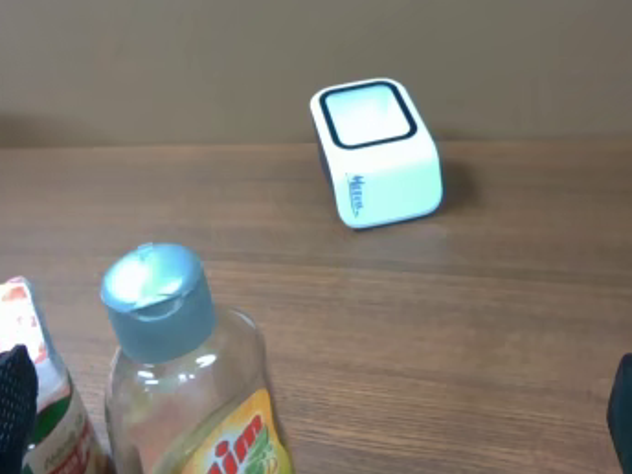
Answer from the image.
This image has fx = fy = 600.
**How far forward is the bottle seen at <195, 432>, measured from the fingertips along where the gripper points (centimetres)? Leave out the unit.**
6.2

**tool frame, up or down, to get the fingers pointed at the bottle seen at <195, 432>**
down

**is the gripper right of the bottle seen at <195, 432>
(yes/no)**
Yes.

